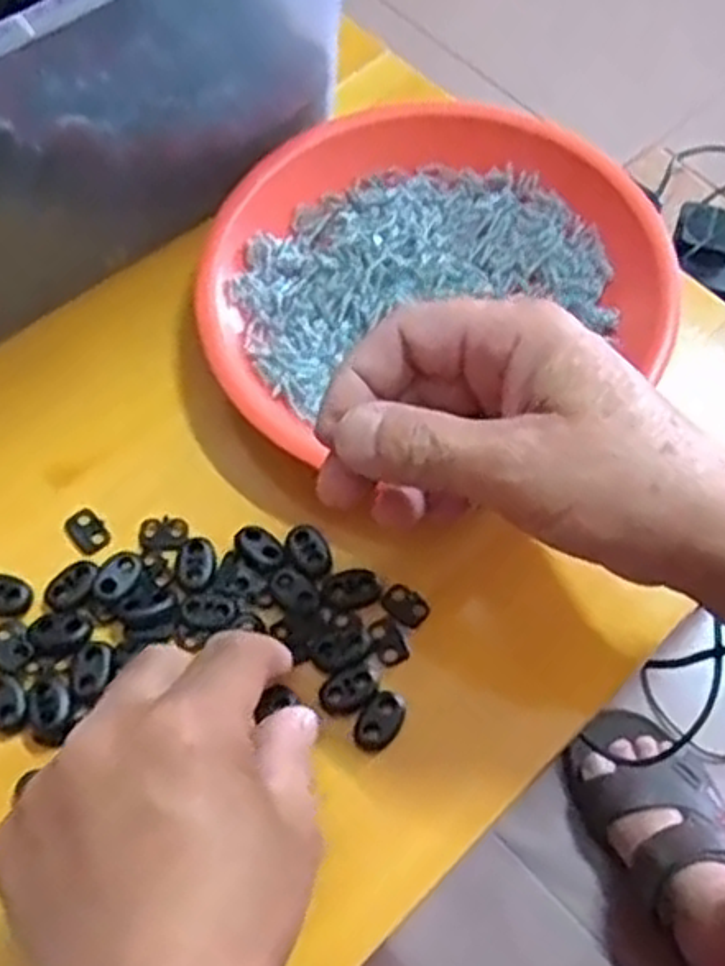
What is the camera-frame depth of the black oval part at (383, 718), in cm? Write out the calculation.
Opposite edges: (401, 698), (357, 746)
True size across the view ≈ 2.3 cm
Size in the image = sqrt((401 - 357)^2 + (746 - 698)^2) = 65 px
Focal length ≈ 1020 px
Distance = focal length * true size / size in the image = 1020 * 2.3 / 65 = 36.1 cm
